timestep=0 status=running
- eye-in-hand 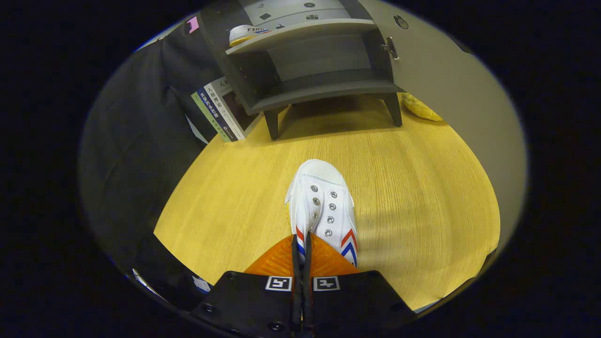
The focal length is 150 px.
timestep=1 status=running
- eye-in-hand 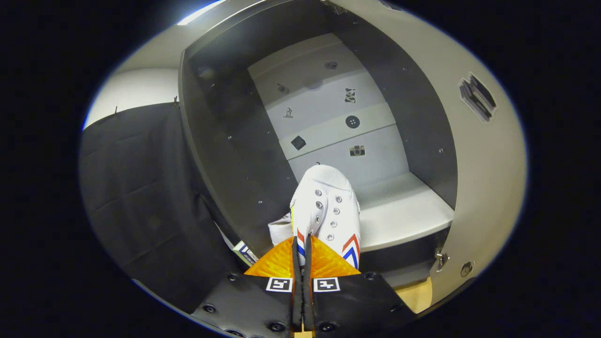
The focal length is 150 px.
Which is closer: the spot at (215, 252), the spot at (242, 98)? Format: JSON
{"result": "spot at (242, 98)"}
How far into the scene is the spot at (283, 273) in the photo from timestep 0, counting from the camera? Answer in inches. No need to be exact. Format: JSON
{"result_in": 3}
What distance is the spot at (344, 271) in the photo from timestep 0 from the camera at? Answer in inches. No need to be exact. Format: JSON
{"result_in": 3}
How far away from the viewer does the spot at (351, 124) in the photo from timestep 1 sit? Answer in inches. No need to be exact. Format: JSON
{"result_in": 15}
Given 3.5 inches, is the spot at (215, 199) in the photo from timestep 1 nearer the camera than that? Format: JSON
{"result": false}
